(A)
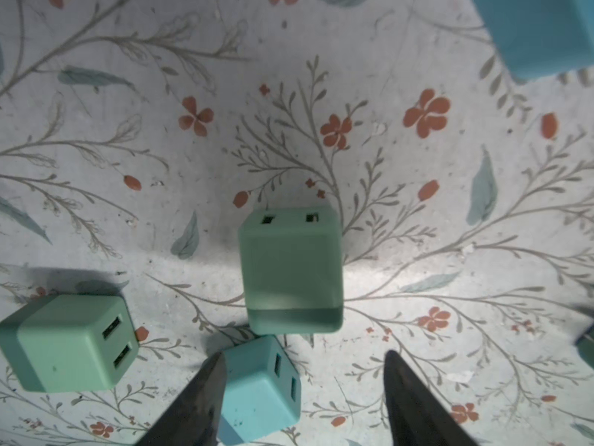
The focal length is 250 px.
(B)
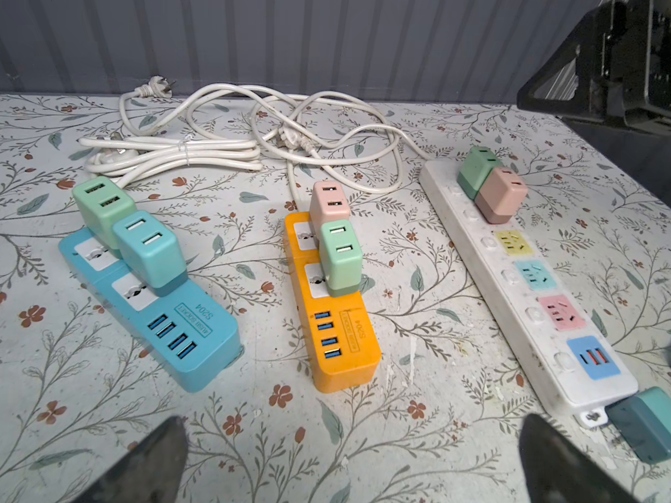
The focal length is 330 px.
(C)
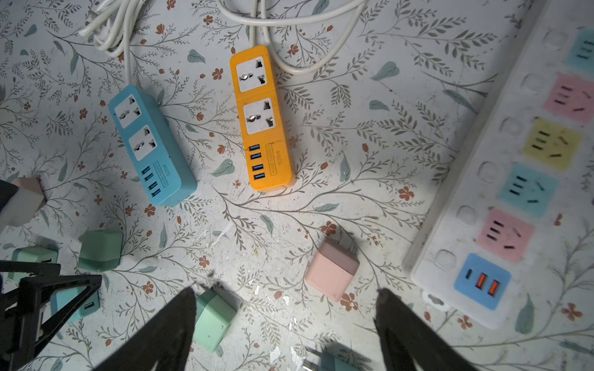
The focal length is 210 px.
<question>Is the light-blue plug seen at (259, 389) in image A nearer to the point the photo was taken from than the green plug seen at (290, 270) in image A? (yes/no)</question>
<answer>no</answer>
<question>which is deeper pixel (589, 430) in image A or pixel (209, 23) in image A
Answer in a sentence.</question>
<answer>Between pixel (589, 430) in image A and pixel (209, 23) in image A, the one lying at greater depth is pixel (589, 430) in image A.</answer>
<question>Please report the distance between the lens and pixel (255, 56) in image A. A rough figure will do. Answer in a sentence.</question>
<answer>Seen from the camera, pixel (255, 56) in image A lies at a depth of 10 cm.</answer>
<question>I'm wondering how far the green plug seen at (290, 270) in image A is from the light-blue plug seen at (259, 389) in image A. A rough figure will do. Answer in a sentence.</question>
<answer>The segment joining the light-blue plug seen at (259, 389) in image A and the green plug seen at (290, 270) in image A has a length of 6 cm.</answer>
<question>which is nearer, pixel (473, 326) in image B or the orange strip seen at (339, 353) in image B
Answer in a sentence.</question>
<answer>Of pixel (473, 326) in image B and the orange strip seen at (339, 353) in image B, nearest the camera position is the orange strip seen at (339, 353) in image B.</answer>
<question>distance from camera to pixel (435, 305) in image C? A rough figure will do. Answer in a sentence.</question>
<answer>The camera is separated from pixel (435, 305) in image C by 21 cm.</answer>
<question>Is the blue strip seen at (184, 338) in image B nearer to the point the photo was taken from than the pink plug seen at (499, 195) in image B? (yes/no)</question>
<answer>yes</answer>
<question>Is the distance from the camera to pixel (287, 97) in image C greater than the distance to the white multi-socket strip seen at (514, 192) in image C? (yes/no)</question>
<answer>yes</answer>
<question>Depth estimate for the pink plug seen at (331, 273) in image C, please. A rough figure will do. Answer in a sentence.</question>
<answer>As far as I can tell, the pink plug seen at (331, 273) in image C is 21 cm from the camera.</answer>
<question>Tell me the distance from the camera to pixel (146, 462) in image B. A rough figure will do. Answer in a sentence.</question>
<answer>The camera is separated from pixel (146, 462) in image B by 8 cm.</answer>
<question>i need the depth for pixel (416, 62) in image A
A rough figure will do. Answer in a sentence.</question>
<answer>As far as I can tell, pixel (416, 62) in image A is 9 cm from the camera.</answer>
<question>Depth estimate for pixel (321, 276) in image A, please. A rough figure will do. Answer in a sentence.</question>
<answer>Seen from the camera, pixel (321, 276) in image A lies at a depth of 10 cm.</answer>
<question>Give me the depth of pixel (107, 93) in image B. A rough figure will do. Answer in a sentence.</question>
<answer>The camera sees pixel (107, 93) in image B at a depth of 51 cm.</answer>
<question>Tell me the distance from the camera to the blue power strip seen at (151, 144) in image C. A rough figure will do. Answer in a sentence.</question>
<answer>From the lens, the blue power strip seen at (151, 144) in image C is about 27 cm away.</answer>
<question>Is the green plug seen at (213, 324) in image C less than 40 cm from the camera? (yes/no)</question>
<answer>yes</answer>
